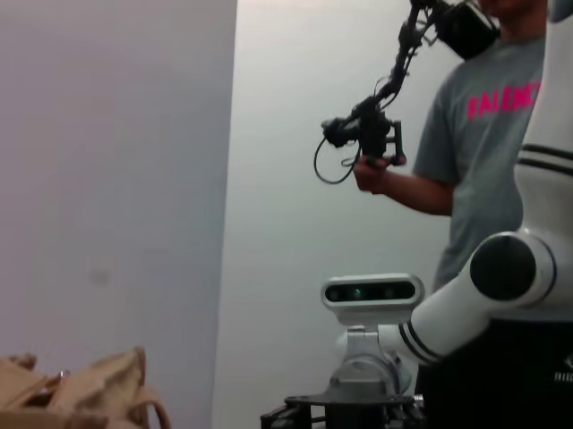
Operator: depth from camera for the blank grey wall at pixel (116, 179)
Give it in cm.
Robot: 89.7 centimeters
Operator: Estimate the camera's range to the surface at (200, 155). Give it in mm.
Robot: 957 millimeters
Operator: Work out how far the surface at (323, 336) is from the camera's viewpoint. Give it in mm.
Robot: 2402 millimeters
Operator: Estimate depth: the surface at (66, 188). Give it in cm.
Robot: 86.7 centimeters
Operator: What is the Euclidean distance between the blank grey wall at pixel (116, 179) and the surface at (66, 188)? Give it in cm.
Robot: 7.7 centimeters
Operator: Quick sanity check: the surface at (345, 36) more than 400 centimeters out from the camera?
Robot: No
